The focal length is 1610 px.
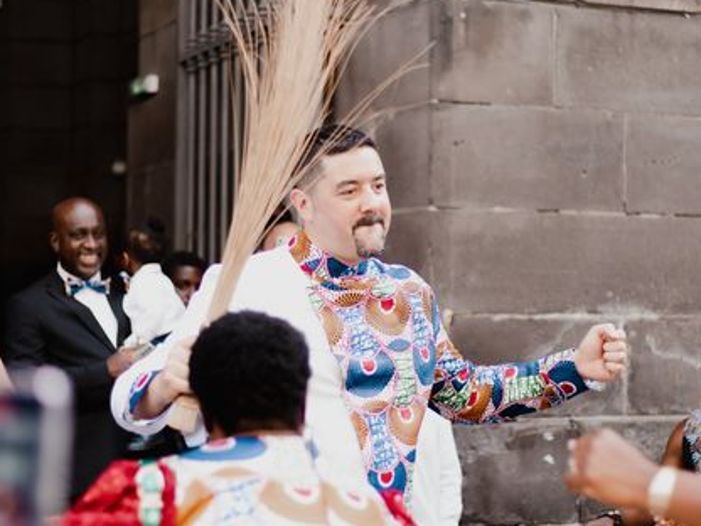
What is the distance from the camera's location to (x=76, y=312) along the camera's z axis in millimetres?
6968

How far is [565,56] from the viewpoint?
6.86m

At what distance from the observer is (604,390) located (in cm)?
690

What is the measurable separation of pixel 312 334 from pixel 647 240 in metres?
2.84

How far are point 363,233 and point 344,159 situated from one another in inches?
8.7

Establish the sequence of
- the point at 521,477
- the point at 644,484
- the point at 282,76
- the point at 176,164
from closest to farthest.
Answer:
the point at 644,484, the point at 282,76, the point at 521,477, the point at 176,164

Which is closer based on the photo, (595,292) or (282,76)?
(282,76)

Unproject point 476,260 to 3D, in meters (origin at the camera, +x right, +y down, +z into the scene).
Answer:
(0.52, -0.01, 6.63)

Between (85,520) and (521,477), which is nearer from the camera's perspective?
(85,520)

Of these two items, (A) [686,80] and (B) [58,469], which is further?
(A) [686,80]

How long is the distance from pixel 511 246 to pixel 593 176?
523 mm

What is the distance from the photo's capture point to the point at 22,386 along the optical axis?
1.44 metres

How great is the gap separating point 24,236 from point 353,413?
8.48 metres

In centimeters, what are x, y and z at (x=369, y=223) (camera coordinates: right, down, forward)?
(6, -11, 458)

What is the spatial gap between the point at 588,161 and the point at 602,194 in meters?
0.16

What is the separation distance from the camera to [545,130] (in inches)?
268

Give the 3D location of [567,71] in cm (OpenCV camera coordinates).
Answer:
(93, -82, 686)

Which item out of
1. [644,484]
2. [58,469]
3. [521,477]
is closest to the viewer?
[58,469]

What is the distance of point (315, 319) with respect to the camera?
4.59 m

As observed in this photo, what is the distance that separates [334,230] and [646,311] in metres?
2.74

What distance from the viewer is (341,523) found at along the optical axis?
3025 millimetres

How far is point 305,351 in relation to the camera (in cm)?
314

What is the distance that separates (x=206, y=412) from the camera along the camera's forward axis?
3136mm
